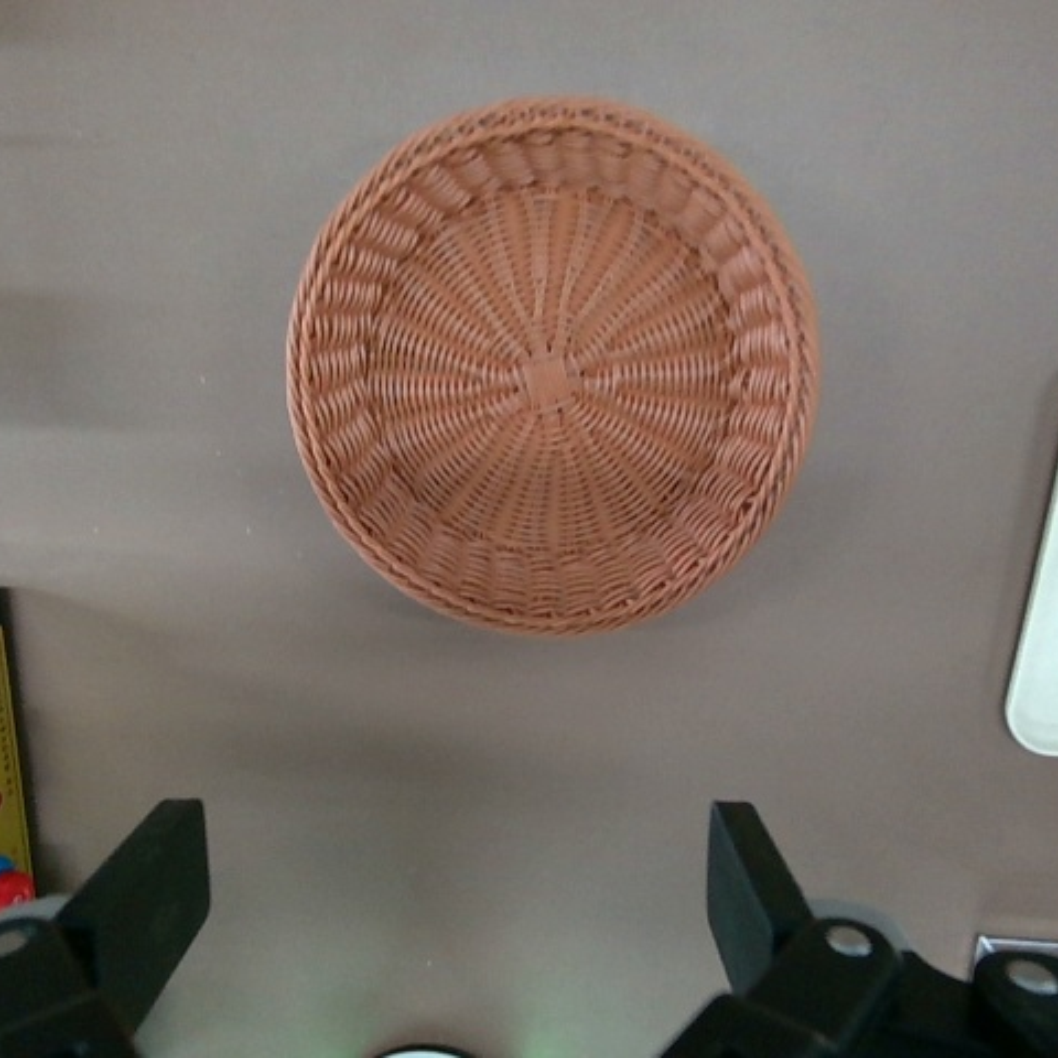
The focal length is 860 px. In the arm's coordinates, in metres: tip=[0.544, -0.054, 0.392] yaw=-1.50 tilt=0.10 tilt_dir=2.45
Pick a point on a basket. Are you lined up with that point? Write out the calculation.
Basket: pixel (554, 362)
Spot straight below the gripper: (545, 483)
Error right in the image ≈ 0.006 m
Error up in the image ≈ 0.073 m
Image right, in the arm's axes = (cos(yaw), sin(yaw)) = (cos(-1.50), sin(-1.50)) = (0.071, -0.997)
Image up, in the arm's axes = (-sin(yaw), cos(yaw)) = (0.997, 0.071)
Move = error right · image right + error up · image up = 0.006 · (0.071, -0.997) + 0.073 · (0.997, 0.071) = (0.073, -0.001) m
New position = tip + move = (0.544, -0.054) + (0.073, -0.001) = (0.617, -0.055) m
Length of the move = √(0.073² + (-0.001)²) = 0.073 m
Lined up (within 0.02 m)? 0.073 ≥ 0.02, so no
